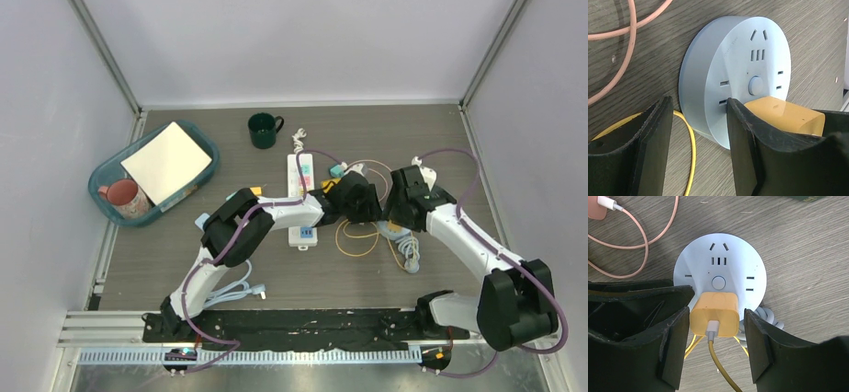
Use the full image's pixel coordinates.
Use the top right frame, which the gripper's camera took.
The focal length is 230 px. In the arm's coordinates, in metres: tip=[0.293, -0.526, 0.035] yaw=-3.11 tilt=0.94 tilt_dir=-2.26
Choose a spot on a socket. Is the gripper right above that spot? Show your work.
Socket: pixel (740, 73)
Spot straight below the gripper: (697, 102)
Error right in the image ≈ 0.028 m
Error up in the image ≈ 0.017 m
Image right, in the arm's axes = (cos(yaw), sin(yaw)) = (cos(-3.11), sin(-3.11)) = (-1.000, -0.032)
Image up, in the arm's axes = (-sin(yaw), cos(yaw)) = (0.032, -1.000)
Move = error right · image right + error up · image up = 0.028 · (-1.000, -0.032) + 0.017 · (0.032, -1.000) = (-0.027, -0.018) m
Target = tip + move = (0.293, -0.526) + (-0.027, -0.018) = (0.266, -0.544) m
Length of the move = √((-0.027)² + (-0.018)²) = 0.032 m
Lined up (within 0.02 m)? 0.032 ≥ 0.02, so no
